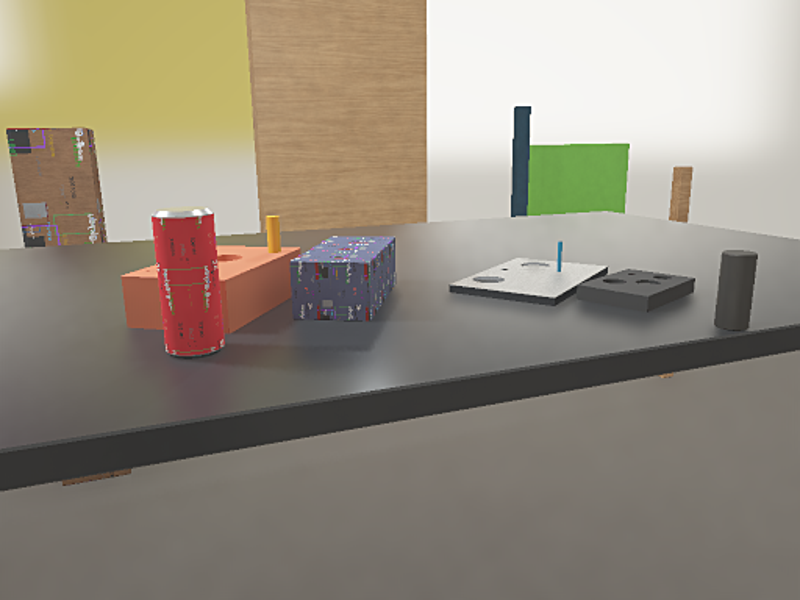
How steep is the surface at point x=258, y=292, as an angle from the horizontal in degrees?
About 90 deg.
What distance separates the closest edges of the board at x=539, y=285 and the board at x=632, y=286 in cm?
About 1 cm.
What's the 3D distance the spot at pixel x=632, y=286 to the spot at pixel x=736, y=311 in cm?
About 14 cm.
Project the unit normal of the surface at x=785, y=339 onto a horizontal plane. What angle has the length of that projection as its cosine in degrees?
About 0 deg.
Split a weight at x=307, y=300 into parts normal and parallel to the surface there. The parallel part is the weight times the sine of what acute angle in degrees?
About 90 deg.
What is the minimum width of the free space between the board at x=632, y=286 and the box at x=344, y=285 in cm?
About 23 cm.
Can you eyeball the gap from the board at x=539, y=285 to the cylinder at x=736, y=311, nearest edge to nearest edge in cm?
About 17 cm.
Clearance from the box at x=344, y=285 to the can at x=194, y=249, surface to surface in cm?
About 10 cm.
